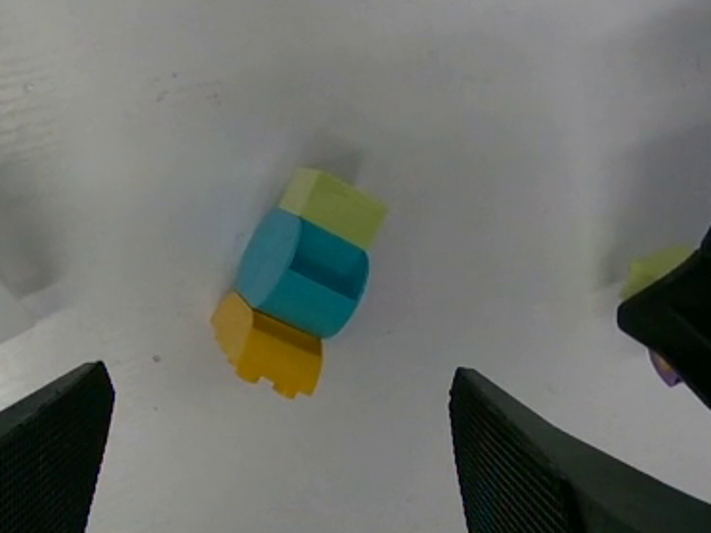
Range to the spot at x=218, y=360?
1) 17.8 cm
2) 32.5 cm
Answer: 2) 32.5 cm
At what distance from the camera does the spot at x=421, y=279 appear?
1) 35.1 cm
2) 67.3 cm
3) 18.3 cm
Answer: 1) 35.1 cm
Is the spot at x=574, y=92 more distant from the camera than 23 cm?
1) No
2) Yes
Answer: 2) Yes
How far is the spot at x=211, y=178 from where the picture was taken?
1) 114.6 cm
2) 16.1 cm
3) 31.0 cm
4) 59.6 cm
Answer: 3) 31.0 cm
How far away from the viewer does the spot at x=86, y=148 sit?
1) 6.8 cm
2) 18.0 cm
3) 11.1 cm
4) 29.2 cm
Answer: 4) 29.2 cm
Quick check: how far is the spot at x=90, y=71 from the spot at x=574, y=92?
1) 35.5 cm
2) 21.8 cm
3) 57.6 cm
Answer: 2) 21.8 cm
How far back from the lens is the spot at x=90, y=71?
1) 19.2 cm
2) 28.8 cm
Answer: 2) 28.8 cm
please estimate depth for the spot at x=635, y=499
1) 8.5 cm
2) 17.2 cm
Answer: 1) 8.5 cm
